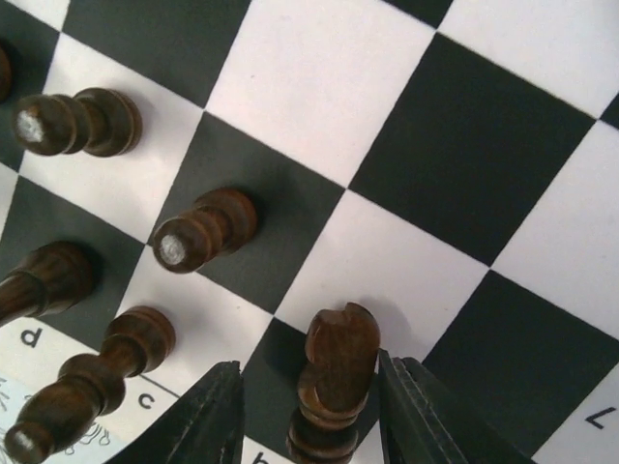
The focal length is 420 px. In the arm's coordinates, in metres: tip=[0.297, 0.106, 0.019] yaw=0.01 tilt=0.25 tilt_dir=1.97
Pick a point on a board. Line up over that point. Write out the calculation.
Board: pixel (463, 142)
Going straight down, the gripper lands at: (318, 383)
Error right in the picture ≈ 0.031 m
Error up in the picture ≈ 0.054 m
Picture right, in the arm's axes = (cos(yaw), sin(yaw)) = (cos(0.01), sin(0.01)) = (1.000, 0.010)
Picture up, in the arm's axes = (-sin(yaw), cos(yaw)) = (-0.010, 1.000)
Move = error right × picture right + error up × picture up = 0.031 × (1.000, 0.010) + 0.054 × (-0.010, 1.000) = (0.030, 0.054) m
Target = tip + move = (0.297, 0.106) + (0.030, 0.054) = (0.327, 0.160) m
Distance to move = √(0.030² + 0.054²) = 0.062 m
Lined up before the move (within 0.02 m)? 0.062 ≥ 0.02, so no
